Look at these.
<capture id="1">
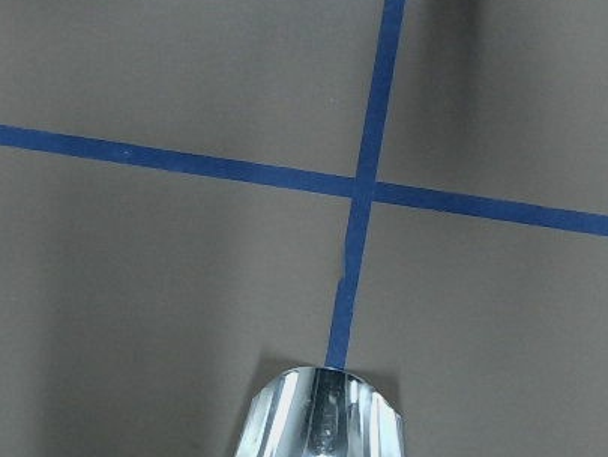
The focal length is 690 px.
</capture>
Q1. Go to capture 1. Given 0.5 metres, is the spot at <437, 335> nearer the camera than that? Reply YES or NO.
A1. YES

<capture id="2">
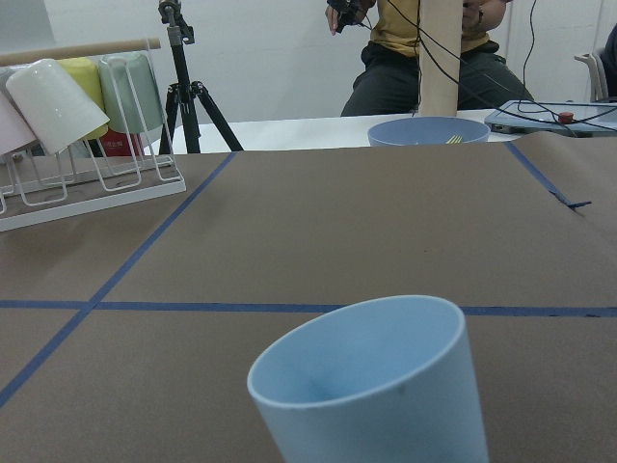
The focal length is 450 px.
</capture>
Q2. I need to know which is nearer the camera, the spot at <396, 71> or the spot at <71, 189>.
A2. The spot at <71, 189>

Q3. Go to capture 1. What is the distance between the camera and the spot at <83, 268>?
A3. 0.341 metres

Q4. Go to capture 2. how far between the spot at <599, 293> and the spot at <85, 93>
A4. 0.525 metres

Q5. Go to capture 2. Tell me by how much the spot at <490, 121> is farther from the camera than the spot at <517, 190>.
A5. 0.570 metres

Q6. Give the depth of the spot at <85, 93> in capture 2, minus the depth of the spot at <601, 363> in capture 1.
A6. 0.151 metres

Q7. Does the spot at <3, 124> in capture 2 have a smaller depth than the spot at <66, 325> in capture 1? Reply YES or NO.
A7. NO

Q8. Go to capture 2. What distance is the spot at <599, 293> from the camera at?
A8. 0.309 metres

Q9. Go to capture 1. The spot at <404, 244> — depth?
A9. 0.343 metres

